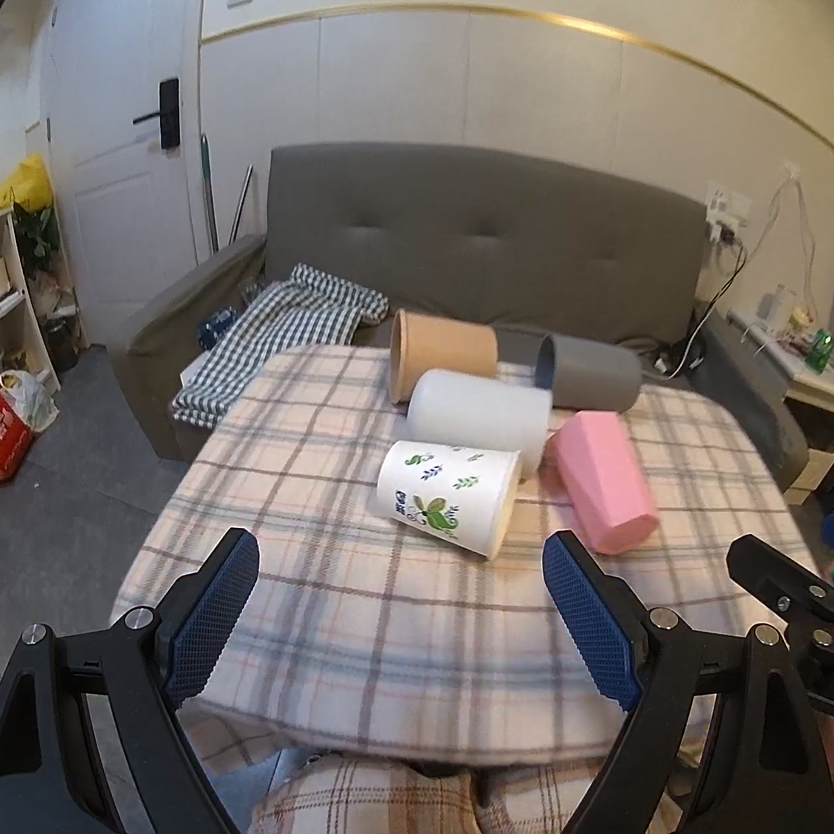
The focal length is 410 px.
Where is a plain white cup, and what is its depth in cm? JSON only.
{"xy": [477, 417], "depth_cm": 28.7}
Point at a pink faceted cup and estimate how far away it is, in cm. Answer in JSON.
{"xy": [604, 491], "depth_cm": 24.8}
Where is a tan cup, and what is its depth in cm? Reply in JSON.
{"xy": [441, 354], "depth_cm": 34.1}
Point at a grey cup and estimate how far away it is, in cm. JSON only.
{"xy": [591, 374], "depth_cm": 35.9}
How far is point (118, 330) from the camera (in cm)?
67.9
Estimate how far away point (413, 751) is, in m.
0.161
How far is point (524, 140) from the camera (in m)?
0.826
